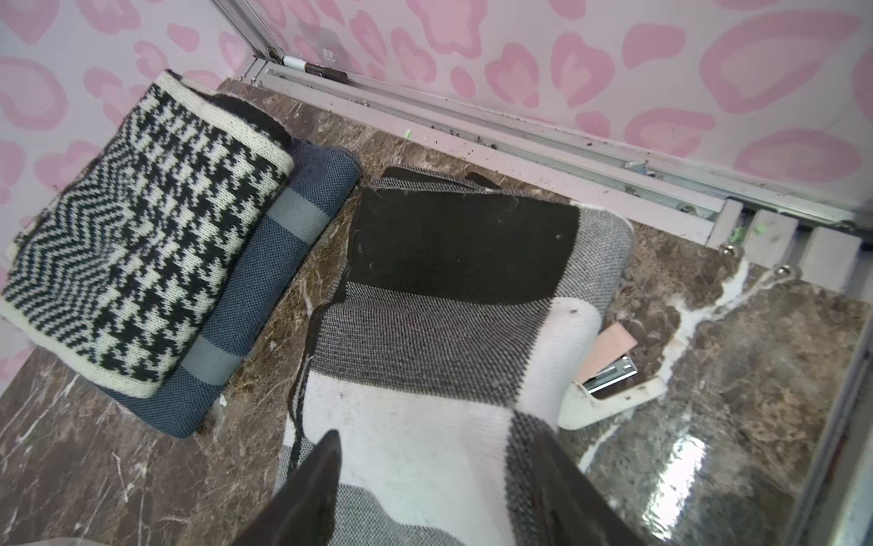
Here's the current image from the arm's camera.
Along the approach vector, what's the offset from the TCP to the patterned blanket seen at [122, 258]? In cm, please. about 16.7 cm
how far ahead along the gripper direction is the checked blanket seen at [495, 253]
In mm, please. about 75 mm
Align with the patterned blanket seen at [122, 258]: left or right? left
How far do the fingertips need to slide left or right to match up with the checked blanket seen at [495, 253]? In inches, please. right 1.2 in
